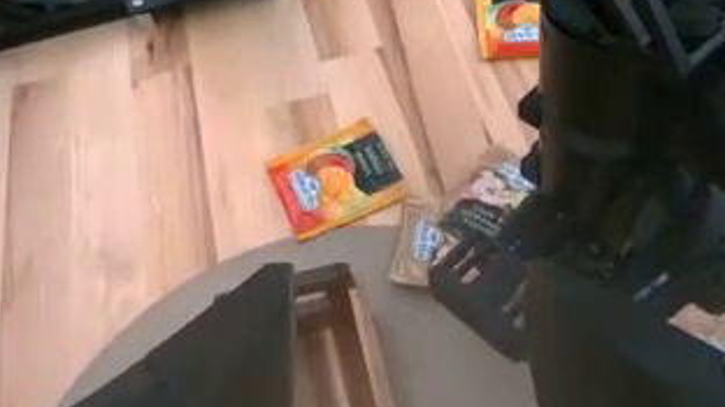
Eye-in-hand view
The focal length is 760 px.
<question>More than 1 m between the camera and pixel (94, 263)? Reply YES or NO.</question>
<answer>NO</answer>
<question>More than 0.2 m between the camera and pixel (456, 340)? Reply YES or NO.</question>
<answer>YES</answer>
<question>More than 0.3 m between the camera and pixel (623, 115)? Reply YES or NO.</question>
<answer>NO</answer>
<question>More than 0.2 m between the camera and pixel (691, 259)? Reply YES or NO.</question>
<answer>YES</answer>
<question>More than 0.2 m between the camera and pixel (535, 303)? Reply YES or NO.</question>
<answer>NO</answer>
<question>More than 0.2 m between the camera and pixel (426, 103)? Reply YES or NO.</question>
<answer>YES</answer>
